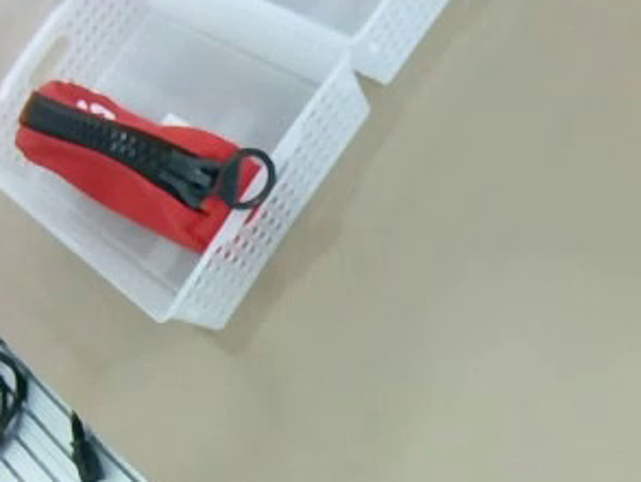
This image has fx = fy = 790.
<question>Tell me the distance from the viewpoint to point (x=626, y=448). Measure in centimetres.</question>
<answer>Looks like 42.1 cm.</answer>
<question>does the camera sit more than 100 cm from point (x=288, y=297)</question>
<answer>Nope.</answer>
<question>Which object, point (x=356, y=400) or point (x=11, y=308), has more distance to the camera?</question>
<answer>Point (x=11, y=308), I'd say.</answer>
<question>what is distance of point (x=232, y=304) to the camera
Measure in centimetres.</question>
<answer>54.8 cm or so.</answer>
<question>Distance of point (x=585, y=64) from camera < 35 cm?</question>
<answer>Nope.</answer>
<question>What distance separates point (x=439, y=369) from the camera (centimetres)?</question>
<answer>Close to 48.3 cm.</answer>
